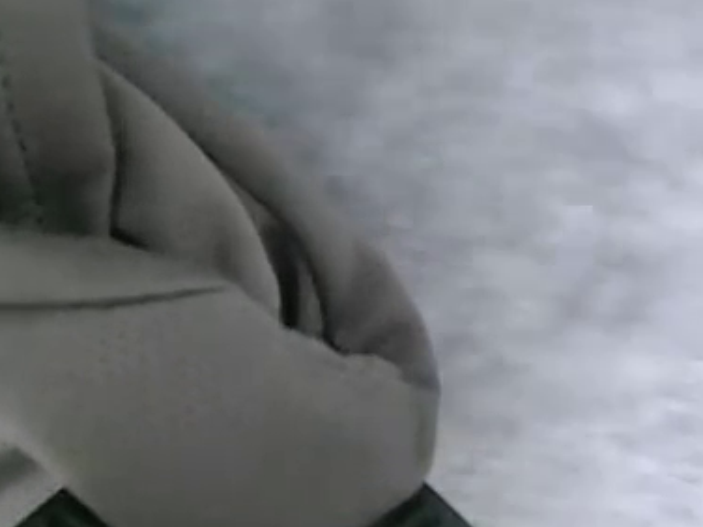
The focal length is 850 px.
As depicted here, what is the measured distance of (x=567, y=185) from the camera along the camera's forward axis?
0.413 ft

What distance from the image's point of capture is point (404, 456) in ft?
0.360

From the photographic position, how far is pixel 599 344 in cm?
13.5

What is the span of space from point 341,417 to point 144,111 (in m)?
0.047

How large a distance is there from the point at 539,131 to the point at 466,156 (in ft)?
0.034

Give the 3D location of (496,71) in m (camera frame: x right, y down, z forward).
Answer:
(0.020, -0.026, 0.119)

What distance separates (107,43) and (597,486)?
104 mm

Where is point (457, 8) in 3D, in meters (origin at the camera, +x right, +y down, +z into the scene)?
(0.014, -0.034, 0.116)

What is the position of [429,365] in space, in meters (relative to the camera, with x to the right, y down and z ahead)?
(0.011, 0.015, 0.123)

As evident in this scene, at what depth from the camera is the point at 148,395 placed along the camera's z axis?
98 millimetres

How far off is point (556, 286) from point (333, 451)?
1.86 inches

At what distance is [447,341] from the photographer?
0.443 ft

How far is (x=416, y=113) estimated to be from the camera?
0.400 feet

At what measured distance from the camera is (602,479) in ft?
0.471

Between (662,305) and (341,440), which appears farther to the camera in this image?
(662,305)

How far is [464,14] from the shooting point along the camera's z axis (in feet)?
0.381

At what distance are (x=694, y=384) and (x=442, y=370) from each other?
0.128 feet

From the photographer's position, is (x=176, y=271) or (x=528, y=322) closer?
(x=176, y=271)

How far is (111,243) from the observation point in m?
0.103

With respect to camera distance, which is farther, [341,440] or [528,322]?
[528,322]

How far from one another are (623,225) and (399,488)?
5.2 cm
